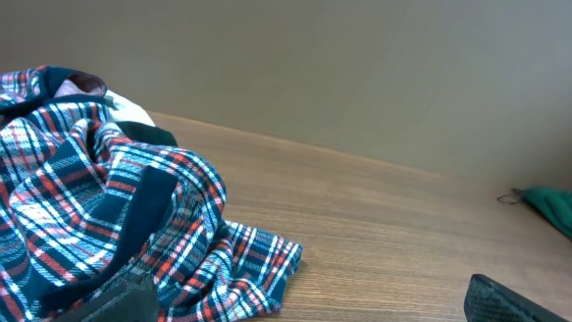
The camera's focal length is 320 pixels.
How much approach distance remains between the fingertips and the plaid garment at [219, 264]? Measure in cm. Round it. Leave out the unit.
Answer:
13
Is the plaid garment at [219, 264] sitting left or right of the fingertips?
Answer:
left
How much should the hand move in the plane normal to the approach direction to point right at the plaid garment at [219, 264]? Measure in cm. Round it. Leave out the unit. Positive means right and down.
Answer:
[-8, 11]
